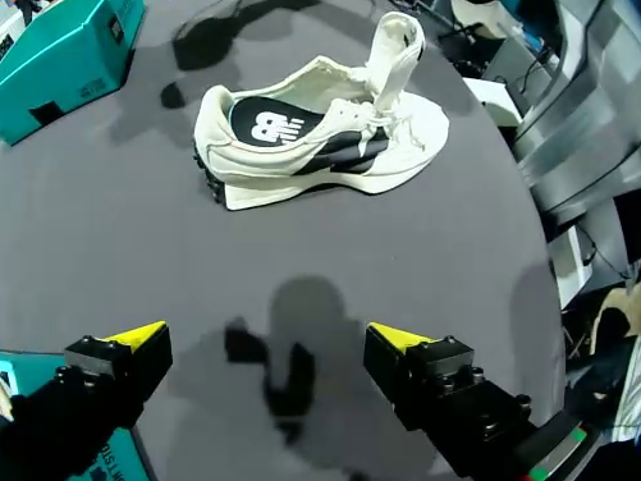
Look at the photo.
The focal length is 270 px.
> Estimate the distance from the camera to pixel [275, 140].
23.0 cm
> Checking: how far is pixel [274, 156] from my camera right now?
20.7 cm
> Find the depth of pixel [141, 129].
28.0 cm
> So how far away from us is pixel [338, 447] in this picture?
21.8 cm
> At what distance from the camera does pixel [237, 1] appear?
39.6 cm
> How far off is pixel [321, 138] from pixel [275, 140]?
4.9 cm
> What depth would a depth sensor at the camera report for pixel [335, 407]?
23.1 cm
> How far is pixel [321, 138] from where the picture was taken?
20.5 cm
